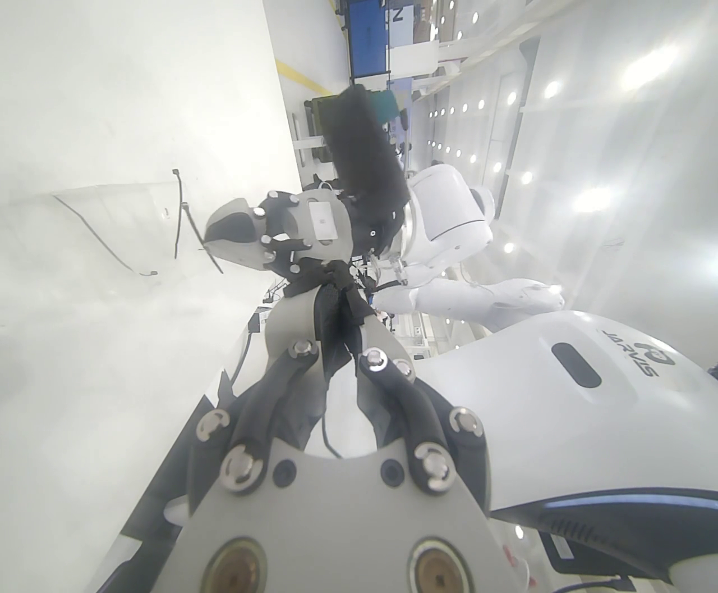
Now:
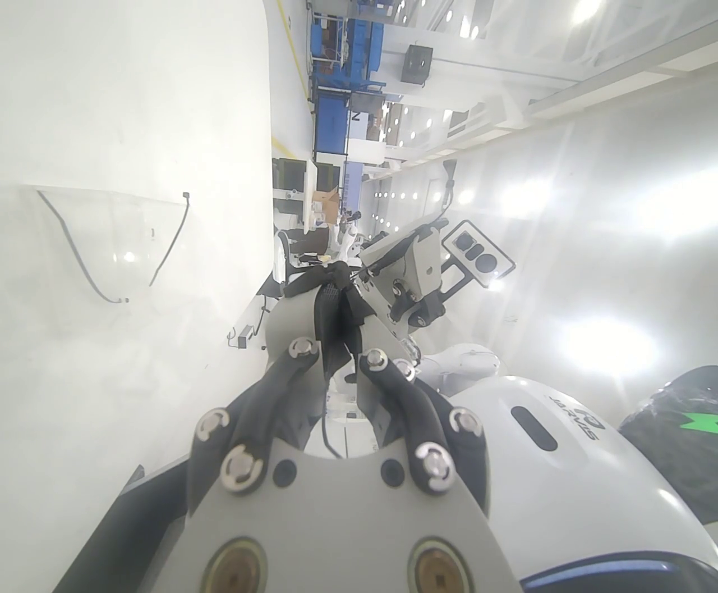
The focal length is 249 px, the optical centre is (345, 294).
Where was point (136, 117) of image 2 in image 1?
[118, 105]
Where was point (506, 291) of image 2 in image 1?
[609, 209]
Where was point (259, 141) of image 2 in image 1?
[264, 90]
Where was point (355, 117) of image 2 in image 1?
[397, 16]
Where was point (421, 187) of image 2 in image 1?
[489, 89]
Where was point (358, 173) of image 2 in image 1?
[407, 92]
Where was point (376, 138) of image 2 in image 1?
[425, 37]
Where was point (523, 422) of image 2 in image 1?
[564, 358]
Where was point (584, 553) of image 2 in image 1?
[611, 486]
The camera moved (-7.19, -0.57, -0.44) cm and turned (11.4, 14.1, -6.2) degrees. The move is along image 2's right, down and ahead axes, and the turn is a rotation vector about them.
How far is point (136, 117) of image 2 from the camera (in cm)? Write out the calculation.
Same point in image 1: (118, 105)
Lens distortion: small
With the camera's turn undone = (118, 105) rotated by (-11.4, -14.1, 6.2) degrees = (49, 106)
Shift in x = 49 - 136 = -87 px
Pixels from centre = 49 - 345 = -296 px
Depth = (focal length · move right - pixels from centre · move ahead) / shift = (249 · (-7.19) - (-296) · (-0.44)) / (-87) = (-1790.31 - 130.24) / (-87) = -1920.55 / (-87) = 22.1 cm
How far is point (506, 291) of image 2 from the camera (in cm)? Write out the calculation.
Same point in image 1: (609, 209)
Lens distortion: small
With the camera's turn undone = (609, 209) rotated by (-11.4, -14.1, 6.2) degrees = (502, 292)
Shift in x = 502 - 506 = -4 px, too small to triangulate
Estimated depth ≈ 451.8 cm
